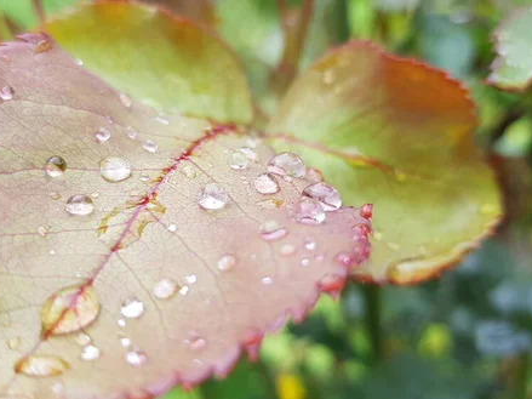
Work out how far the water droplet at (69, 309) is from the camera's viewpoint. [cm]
9.5 centimetres.

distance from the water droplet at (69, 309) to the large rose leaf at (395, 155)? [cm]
5.0 centimetres.

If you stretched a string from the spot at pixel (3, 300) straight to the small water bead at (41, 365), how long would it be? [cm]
0.8 centimetres.

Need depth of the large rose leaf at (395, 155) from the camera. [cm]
12.6 centimetres.

